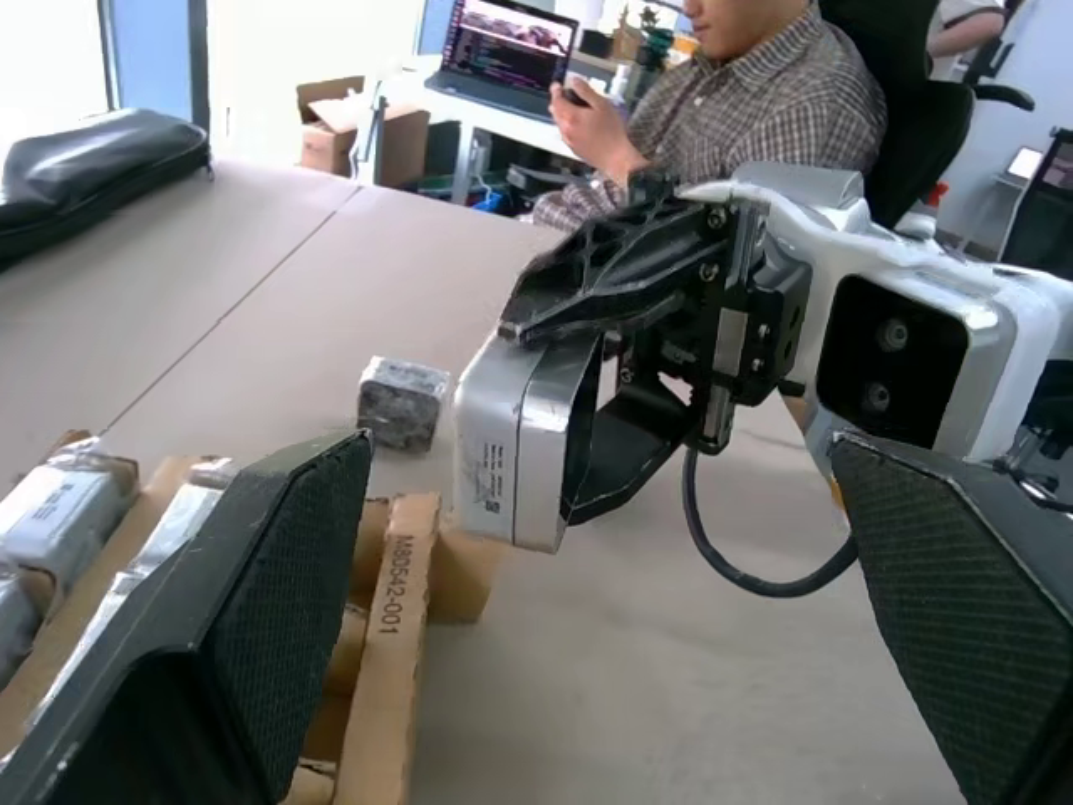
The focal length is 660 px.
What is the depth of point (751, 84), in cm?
90.3
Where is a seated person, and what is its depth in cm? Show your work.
Location: (755, 86)
Endpoints: (559, 127), (867, 69)
Size in pixels = sqrt((867 - 559)^2 + (127 - 69)^2) = 313 px
True size ≈ 41.5 cm
Distance = focal length * true size / size in pixels = 660 * 41.5 / 313 = 87.5 cm
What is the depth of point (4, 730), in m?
0.157
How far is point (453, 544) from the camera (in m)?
0.241
